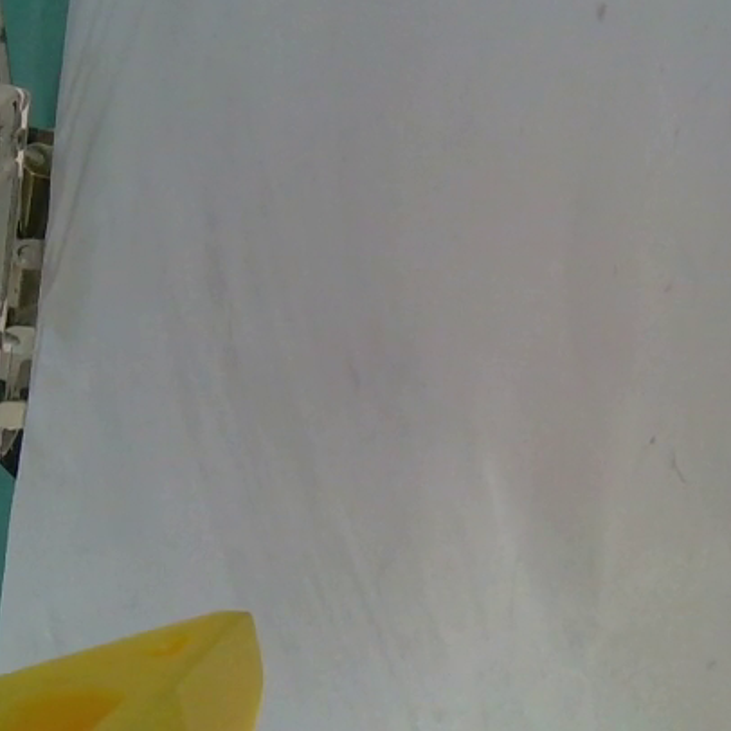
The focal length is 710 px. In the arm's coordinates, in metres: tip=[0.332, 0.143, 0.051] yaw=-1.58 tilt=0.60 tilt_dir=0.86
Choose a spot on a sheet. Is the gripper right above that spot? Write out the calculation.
Sheet: pixel (521, 297)
Spot straight below the gripper: (575, 566)
Offset right in the image ≈ -0.009 m
Offset up in the image ≈ 0.048 m
Image right, in the arm's axes = (cos(yaw), sin(yaw)) = (cos(-1.58), sin(-1.58)) = (-0.009, -1.000)
Image up, in the arm's axes = (-sin(yaw), cos(yaw)) = (1.000, -0.009)
Move = offset right × image right + offset up × image up = -0.009 × (-0.009, -1.000) + 0.048 × (1.000, -0.009) = (0.048, 0.009) m
Goal = tip + move = (0.332, 0.143) + (0.048, 0.009) = (0.380, 0.152) m
Distance to move = √(0.048² + 0.009²) = 0.049 m
Lined up (within 0.02 m)? 0.049 ≥ 0.02, so no
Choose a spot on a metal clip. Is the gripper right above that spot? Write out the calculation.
Metal clip: pixel (13, 177)
Spot straight below the gripper: (575, 566)
Offset right in the image ≈ -0.144 m
Offset up in the image ≈ 0.081 m
Image right, in the arm's axes = (cos(yaw), sin(yaw)) = (cos(-1.58), sin(-1.58)) = (-0.009, -1.000)
Image up, in the arm's axes = (-sin(yaw), cos(yaw)) = (1.000, -0.009)
Move = offset right × image right + offset up × image up = -0.144 × (-0.009, -1.000) + 0.081 × (1.000, -0.009) = (0.082, 0.143) m
Goal = tip + move = (0.332, 0.143) + (0.082, 0.143) = (0.414, 0.286) m
Distance to move = √(0.082² + 0.143²) = 0.165 m
Lined up (within 0.02 m)? 0.165 ≥ 0.02, so no
